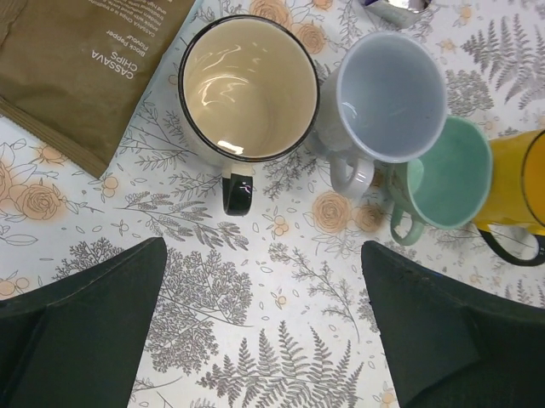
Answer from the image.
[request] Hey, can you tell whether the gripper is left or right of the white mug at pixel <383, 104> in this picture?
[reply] left
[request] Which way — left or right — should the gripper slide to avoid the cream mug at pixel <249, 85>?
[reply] right
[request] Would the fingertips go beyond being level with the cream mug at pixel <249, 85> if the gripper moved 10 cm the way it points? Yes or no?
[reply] no
